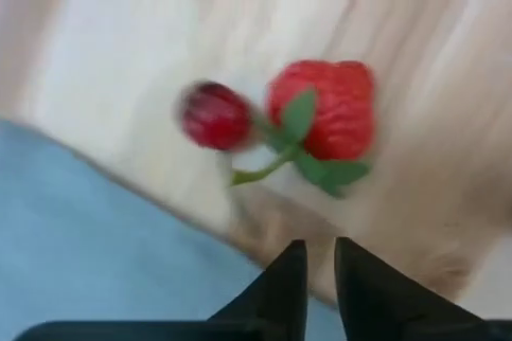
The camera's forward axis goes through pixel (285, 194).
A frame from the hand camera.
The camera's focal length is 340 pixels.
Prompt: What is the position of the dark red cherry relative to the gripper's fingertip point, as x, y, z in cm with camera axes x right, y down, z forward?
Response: (-3.1, -4.3, -0.4)

